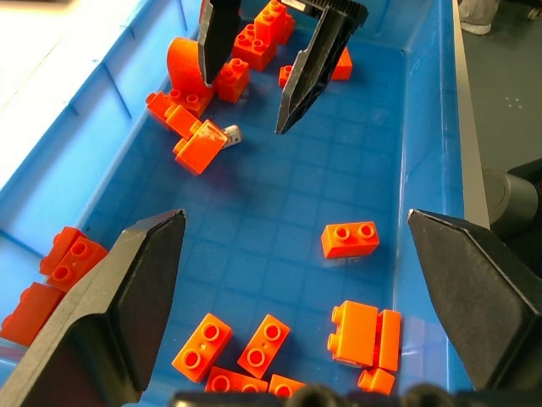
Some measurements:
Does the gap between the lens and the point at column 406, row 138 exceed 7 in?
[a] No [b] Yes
[b]
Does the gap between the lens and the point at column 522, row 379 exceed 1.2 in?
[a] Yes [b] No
[a]
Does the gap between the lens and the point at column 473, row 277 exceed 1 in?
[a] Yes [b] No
[a]
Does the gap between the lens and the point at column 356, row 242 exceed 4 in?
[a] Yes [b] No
[a]
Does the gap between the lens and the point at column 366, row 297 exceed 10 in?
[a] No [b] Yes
[a]
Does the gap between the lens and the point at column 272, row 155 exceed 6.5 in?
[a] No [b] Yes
[b]
